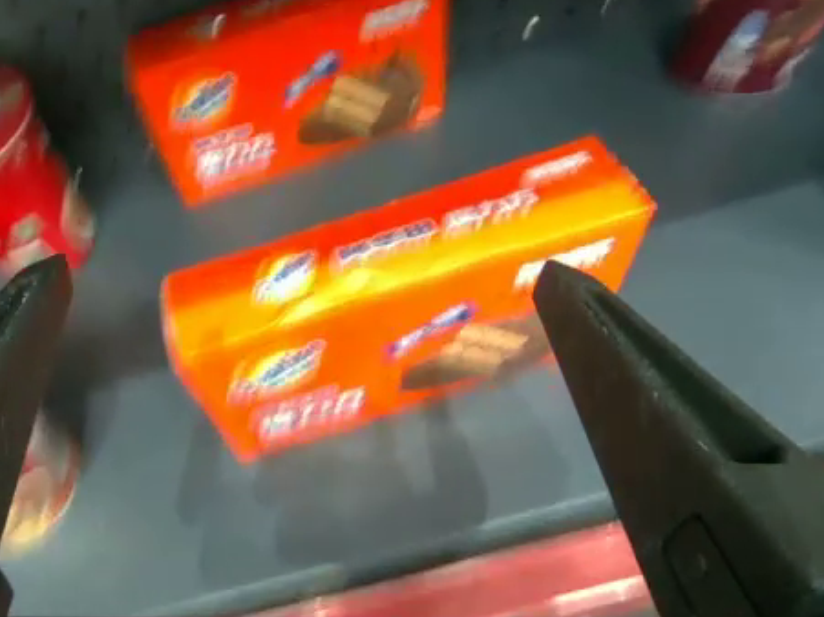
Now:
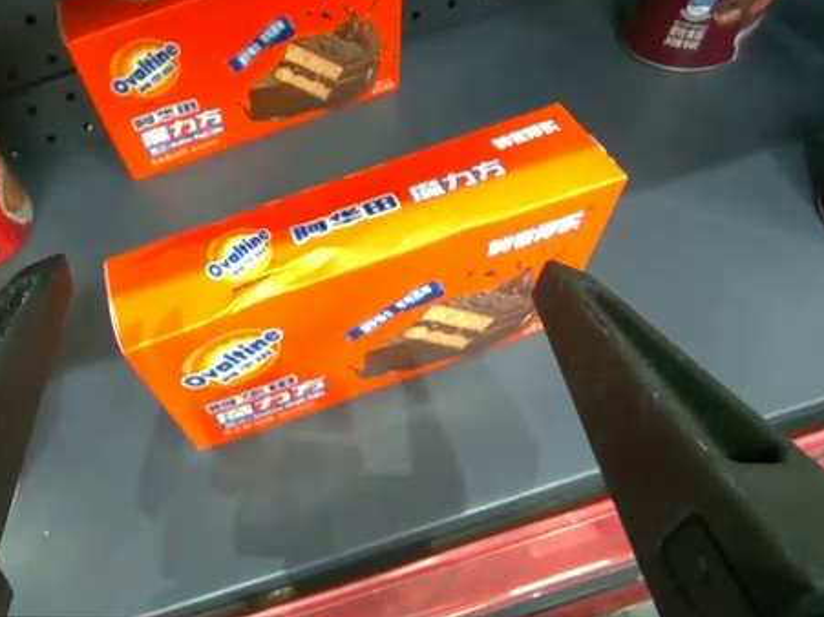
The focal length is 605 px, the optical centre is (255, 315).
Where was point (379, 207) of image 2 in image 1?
[417, 230]
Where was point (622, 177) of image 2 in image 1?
[651, 207]
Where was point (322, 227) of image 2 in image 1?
[364, 248]
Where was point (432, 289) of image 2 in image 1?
[465, 310]
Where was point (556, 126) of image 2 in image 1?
[589, 158]
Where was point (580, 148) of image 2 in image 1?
[611, 179]
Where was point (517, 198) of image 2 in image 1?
[549, 225]
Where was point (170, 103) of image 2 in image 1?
[227, 127]
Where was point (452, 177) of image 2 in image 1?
[487, 205]
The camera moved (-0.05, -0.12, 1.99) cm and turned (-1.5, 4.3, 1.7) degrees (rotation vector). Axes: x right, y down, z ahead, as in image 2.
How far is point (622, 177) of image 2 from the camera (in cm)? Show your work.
Same point in image 1: (651, 207)
Lens distortion: small
With the camera's turn undone = (651, 207) rotated by (1.5, -4.3, -1.7) degrees = (587, 185)
Parallax in x = 587 − 622 = -35 px
Pixels from centre = 587 − 255 = 332 px
Depth = (focal length × move right − pixels from centre × move ahead) ÷ parallax = (605 × (-0.05) − 332 × 1.99) ÷ (-35) = (-30.25 − 660.68) ÷ (-35) = -690.93 ÷ (-35) = 19.7 cm
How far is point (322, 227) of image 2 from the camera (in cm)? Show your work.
Same point in image 1: (364, 248)
Lens distortion: small
With the camera's turn undone = (364, 248) rotated by (1.5, -4.3, -1.7) degrees = (316, 230)
Parallax in x = 316 − 322 = -6 px, too small to triangulate
Estimated depth ≈ 19.9 cm
